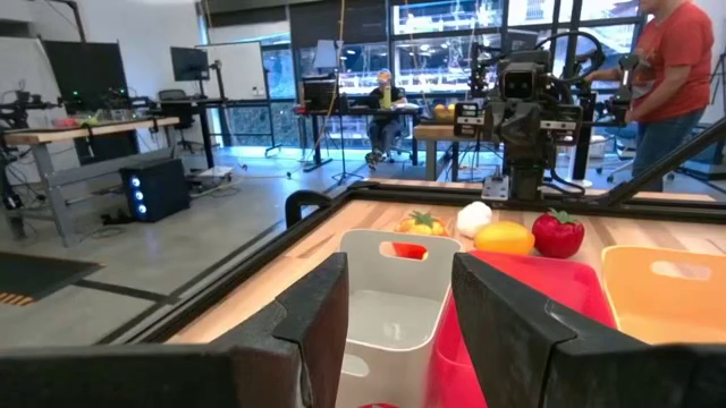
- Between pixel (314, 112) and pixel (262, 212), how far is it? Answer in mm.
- About 1376 mm apart.
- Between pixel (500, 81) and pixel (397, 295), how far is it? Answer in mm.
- About 359 mm apart.
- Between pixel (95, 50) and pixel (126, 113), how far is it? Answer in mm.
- About 558 mm apart.
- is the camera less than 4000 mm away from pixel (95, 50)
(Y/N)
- Y.
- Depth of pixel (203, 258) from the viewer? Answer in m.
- 2.456 m, roughly.
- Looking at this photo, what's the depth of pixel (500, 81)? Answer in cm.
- 55.4 cm or so.
